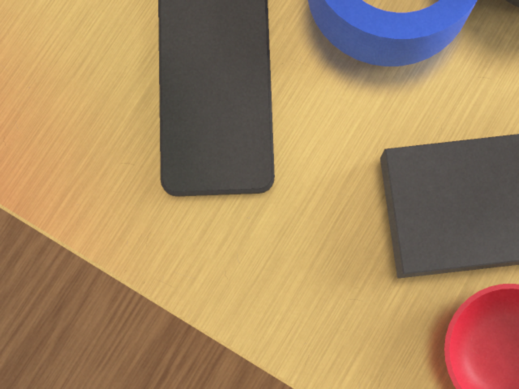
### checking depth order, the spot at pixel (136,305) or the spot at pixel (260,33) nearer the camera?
The spot at pixel (260,33).

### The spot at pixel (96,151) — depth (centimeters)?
~56.1 centimeters.

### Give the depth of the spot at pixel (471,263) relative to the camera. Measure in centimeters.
~51.8 centimeters.

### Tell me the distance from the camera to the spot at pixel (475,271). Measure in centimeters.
~54.2 centimeters.

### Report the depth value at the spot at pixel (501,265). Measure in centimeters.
~53.2 centimeters.

